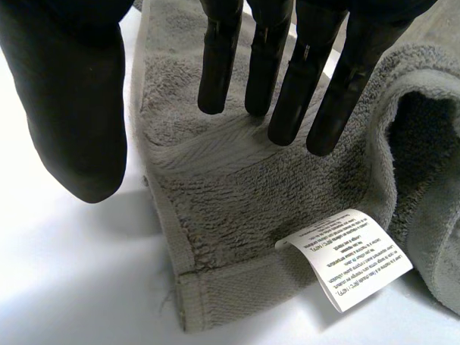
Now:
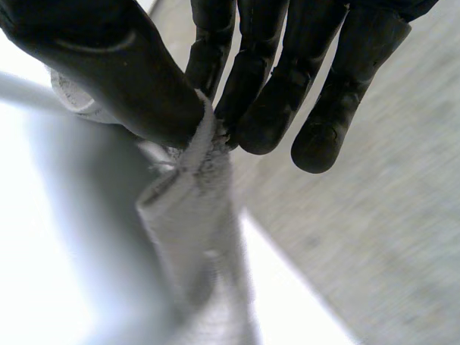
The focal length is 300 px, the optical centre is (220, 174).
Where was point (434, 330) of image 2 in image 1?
out of view
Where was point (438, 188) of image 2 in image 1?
out of view
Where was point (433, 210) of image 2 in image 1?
out of view
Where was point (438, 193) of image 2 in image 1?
out of view
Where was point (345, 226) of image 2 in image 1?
out of view
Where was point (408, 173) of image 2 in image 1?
out of view
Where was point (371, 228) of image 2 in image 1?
out of view
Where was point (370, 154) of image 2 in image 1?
out of view
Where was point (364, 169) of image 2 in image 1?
out of view
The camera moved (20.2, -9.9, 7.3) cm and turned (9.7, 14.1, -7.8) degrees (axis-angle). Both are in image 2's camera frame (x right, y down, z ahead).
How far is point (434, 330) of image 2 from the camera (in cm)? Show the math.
Same point in image 1: out of view, so can't triangulate
Depth by eye ≈ 48.1 cm
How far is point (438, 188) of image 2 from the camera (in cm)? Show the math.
Same point in image 1: out of view, so can't triangulate
Depth by eye ≈ 48.7 cm
